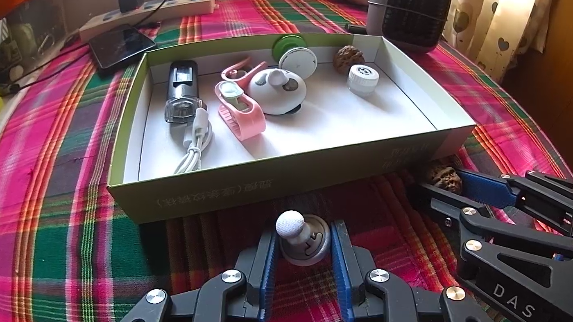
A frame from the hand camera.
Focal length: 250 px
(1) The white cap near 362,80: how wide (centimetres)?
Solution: Looks like 2.7 centimetres.
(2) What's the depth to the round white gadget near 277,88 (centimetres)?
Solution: Depth: 17.7 centimetres.
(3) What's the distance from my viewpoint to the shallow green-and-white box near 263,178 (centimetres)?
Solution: About 11.8 centimetres.
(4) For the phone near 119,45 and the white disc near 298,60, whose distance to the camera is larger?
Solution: The phone, by depth.
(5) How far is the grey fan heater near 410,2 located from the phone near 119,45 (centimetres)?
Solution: ~37.7 centimetres
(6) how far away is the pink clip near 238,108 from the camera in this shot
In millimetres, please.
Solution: About 159 millimetres from the camera.
